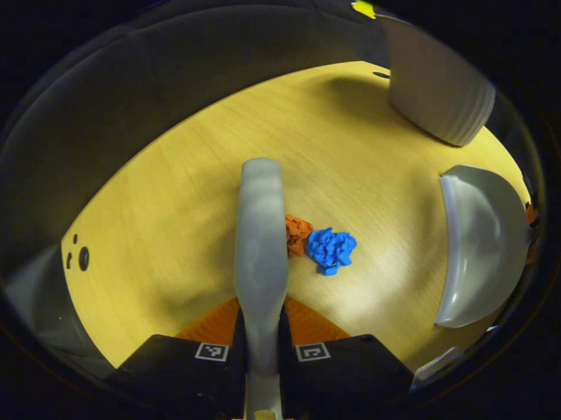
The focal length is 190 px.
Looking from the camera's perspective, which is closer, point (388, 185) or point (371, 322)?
point (371, 322)

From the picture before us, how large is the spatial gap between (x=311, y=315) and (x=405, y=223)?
5.33 inches

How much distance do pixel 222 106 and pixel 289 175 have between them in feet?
0.699

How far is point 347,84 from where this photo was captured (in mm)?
276

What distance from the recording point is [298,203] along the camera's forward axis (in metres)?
0.180

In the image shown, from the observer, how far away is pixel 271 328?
9.4 cm

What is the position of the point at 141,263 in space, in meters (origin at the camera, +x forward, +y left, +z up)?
(0.166, 0.160, -0.072)

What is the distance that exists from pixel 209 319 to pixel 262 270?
0.052 m

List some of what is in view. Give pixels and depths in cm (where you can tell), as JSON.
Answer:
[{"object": "ribbed garbage bin", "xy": [437, 87]}, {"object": "orange scrap", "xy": [297, 234], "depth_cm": 15.4}, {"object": "broom", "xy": [260, 234]}, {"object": "blue scrap", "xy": [331, 249], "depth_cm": 14.4}, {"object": "desktop", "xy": [165, 221], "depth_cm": 18.5}]

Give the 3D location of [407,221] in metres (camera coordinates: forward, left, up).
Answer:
(0.161, -0.132, -0.012)

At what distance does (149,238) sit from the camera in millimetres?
178

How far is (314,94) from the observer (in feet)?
0.858

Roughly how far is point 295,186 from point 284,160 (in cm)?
4.1

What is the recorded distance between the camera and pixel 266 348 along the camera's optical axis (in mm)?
85

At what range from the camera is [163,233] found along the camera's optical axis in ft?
0.588

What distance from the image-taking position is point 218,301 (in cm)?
14.6

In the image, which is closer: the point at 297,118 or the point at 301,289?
the point at 301,289
